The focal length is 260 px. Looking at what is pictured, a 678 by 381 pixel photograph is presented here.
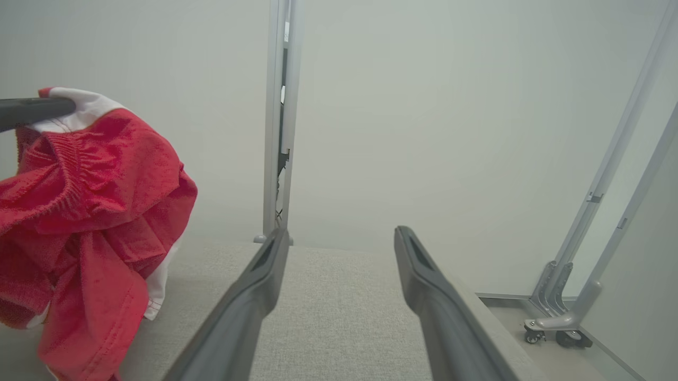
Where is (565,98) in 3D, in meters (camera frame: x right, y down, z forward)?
(0.611, -0.305, 0.678)

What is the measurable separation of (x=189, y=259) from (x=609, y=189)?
1.107 metres

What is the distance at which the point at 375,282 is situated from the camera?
1.303 ft

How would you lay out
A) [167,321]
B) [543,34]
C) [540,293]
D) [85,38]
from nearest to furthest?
[167,321], [85,38], [543,34], [540,293]

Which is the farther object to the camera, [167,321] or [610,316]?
[610,316]

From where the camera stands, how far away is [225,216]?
28.19 inches

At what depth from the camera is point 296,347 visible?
263 millimetres

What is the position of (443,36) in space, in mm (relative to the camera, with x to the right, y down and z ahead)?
(255, -424, 622)

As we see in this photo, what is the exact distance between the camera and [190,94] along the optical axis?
614 mm

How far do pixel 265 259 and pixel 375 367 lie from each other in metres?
0.229

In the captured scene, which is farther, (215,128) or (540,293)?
(540,293)

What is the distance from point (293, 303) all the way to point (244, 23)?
0.618 metres

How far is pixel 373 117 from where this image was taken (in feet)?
2.216

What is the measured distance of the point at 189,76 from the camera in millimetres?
603

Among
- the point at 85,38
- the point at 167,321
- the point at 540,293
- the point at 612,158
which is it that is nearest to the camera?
the point at 167,321

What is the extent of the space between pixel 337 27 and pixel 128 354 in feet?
2.308

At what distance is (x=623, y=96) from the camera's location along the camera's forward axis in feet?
2.235

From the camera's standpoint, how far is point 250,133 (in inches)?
25.82

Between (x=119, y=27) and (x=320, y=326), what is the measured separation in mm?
759

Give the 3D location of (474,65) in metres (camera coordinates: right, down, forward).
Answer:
(0.343, -0.367, 0.645)

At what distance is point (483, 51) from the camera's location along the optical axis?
0.635 meters

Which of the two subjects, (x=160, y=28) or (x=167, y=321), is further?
(x=160, y=28)

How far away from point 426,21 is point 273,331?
0.724 meters
